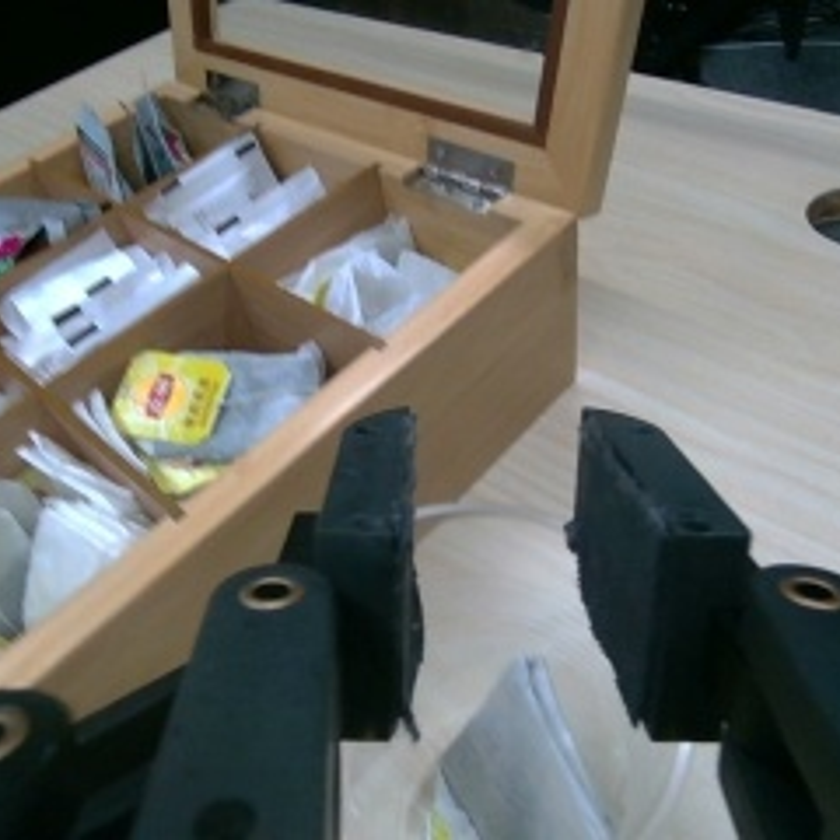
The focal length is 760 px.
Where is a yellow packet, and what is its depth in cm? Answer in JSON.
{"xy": [176, 383], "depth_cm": 22.7}
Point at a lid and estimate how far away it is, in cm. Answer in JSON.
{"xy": [407, 89], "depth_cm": 27.9}
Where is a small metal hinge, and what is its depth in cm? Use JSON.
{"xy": [470, 176], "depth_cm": 26.4}
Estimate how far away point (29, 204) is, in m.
0.28
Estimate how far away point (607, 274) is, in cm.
33.7
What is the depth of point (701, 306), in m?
0.32
